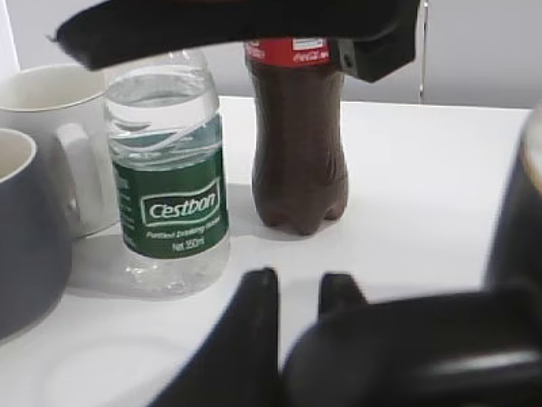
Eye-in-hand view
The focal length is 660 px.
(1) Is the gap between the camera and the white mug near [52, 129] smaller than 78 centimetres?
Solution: yes
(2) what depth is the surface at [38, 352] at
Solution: roughly 34.1 centimetres
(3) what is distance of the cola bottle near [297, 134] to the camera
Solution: roughly 39.2 centimetres
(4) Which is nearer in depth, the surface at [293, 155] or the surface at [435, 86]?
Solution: the surface at [293, 155]
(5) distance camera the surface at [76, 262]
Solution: roughly 40.1 centimetres
